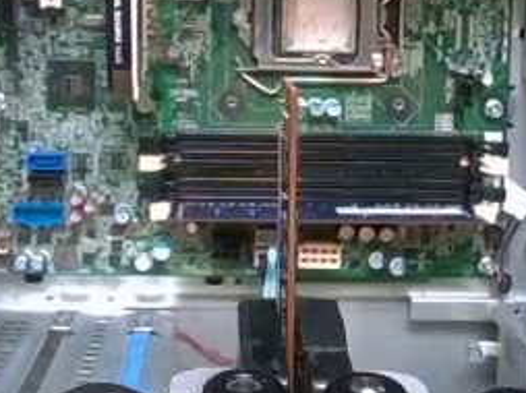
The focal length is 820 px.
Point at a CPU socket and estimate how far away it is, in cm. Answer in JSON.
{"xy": [309, 19], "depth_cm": 36.4}
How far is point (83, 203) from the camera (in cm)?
37.4
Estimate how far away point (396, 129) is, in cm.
37.3
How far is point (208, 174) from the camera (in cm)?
36.8
